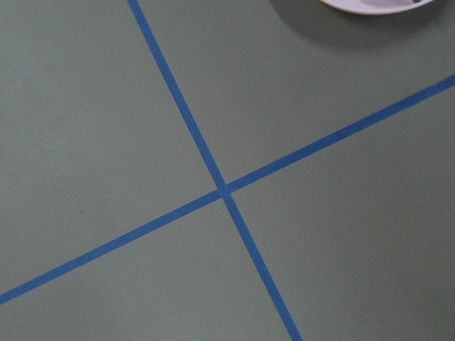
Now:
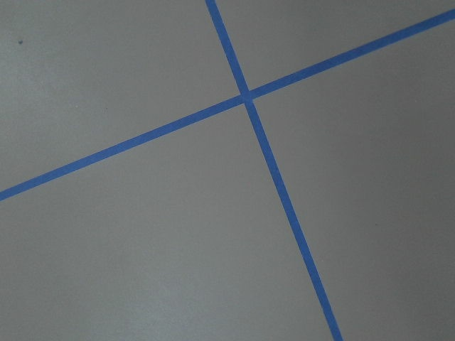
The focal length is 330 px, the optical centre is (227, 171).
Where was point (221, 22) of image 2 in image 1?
[192, 117]
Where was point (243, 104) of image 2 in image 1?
[221, 198]
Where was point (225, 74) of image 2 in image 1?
[201, 168]
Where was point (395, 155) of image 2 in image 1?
[391, 241]
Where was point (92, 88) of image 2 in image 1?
[67, 193]
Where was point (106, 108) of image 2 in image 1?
[81, 212]
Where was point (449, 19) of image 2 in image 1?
[428, 93]
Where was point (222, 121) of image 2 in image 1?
[201, 217]
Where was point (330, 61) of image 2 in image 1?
[308, 147]
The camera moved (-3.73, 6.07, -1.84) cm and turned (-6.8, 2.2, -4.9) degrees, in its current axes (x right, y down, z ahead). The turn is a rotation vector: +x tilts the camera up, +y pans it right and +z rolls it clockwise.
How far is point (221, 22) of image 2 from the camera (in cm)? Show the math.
Same point in image 1: (192, 117)
Lens distortion: small
Corrected for the turn = (192, 117) rotated by (6.8, -2.2, 4.9) degrees = (185, 72)
Disparity in y = 72 - 22 = 50 px
Pixels from centre = 72 - 171 = -99 px
Depth = (focal length × move down - pixels from centre × move ahead) / disparity = (330 × 6.07 - (-99) × (-1.84)) / 50 = (2003.1 - 182.16) / 50 = 1820.94 / 50 = 36.4 cm
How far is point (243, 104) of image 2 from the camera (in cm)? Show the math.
Same point in image 1: (221, 198)
Lens distortion: small
Corrected for the turn = (221, 198) rotated by (6.8, -2.2, 4.9) degrees = (208, 158)
Disparity in y = 158 - 104 = 54 px
Pixels from centre = 158 - 171 = -13 px
Depth = (focal length × move down - pixels from centre × move ahead) / disparity = (330 × 6.07 - (-13) × (-1.84)) / 54 = (2003.1 - 23.92) / 54 = 1979.18 / 54 = 36.7 cm
